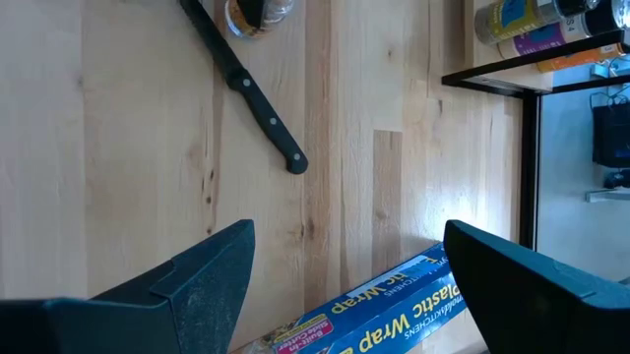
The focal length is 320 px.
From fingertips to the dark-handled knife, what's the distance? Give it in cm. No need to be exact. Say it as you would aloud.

Twenty centimetres

